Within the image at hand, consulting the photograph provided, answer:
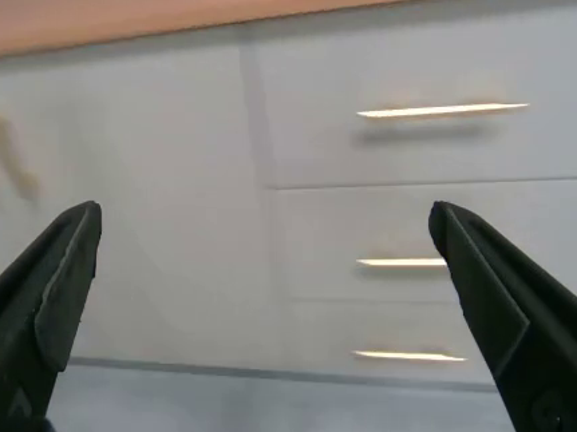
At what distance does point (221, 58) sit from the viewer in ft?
1.623

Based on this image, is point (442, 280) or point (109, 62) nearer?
point (109, 62)

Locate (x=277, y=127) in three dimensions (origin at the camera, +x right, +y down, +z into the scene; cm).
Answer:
(-1.5, -11.0, 54.8)

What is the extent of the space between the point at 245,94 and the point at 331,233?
240 mm

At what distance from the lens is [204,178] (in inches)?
23.68

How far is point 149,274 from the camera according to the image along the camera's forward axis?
0.736 metres

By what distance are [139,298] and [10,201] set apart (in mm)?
276

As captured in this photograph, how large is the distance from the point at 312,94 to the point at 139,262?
0.407 metres

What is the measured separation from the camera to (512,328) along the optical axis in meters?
0.094

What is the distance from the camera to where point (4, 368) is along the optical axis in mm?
70

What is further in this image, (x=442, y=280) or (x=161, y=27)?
(x=442, y=280)

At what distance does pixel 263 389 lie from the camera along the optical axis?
3.004 ft

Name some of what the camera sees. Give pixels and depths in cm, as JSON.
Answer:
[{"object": "drawers", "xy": [439, 143], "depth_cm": 55.3}]

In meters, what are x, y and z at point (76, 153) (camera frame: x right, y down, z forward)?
(-0.296, -0.089, 0.586)

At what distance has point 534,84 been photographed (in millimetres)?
506

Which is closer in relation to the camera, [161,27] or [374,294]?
[161,27]

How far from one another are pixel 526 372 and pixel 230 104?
483 millimetres

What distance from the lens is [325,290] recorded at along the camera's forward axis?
72.6cm
